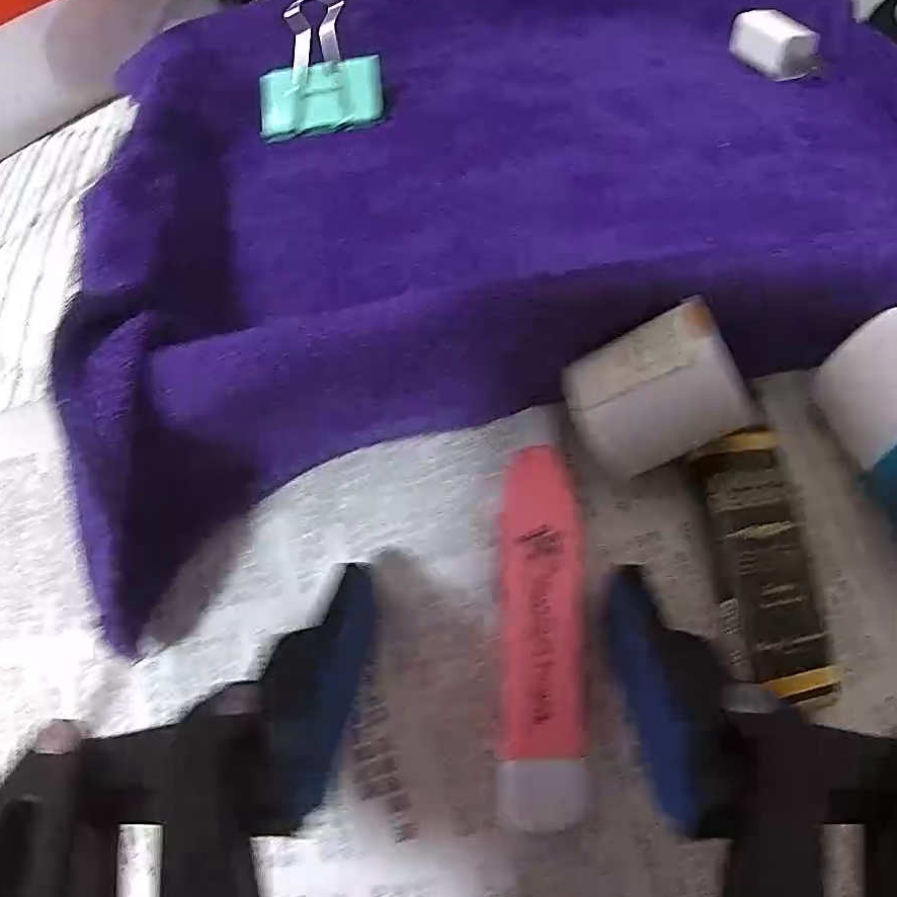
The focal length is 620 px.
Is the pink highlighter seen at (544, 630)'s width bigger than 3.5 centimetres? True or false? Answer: false
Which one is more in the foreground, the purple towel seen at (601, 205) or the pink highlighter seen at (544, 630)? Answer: pink highlighter
